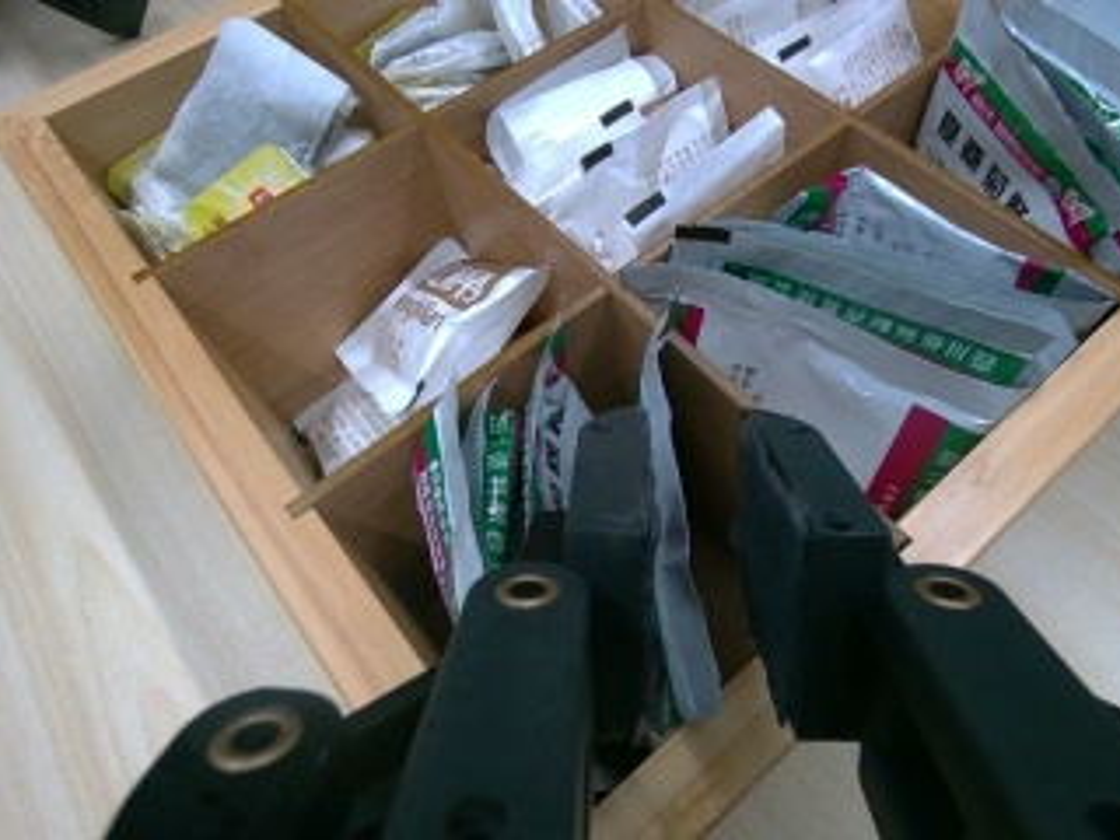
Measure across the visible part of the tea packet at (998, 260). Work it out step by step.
Real size ≈ 6.1 cm
Opposite edges: (806, 190), (1115, 304)
Apparent size = √((1115 - 806)² + (304 - 190)²) = 329 px
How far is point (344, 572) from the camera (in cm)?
12.2
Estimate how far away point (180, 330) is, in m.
0.149
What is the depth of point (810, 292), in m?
0.145
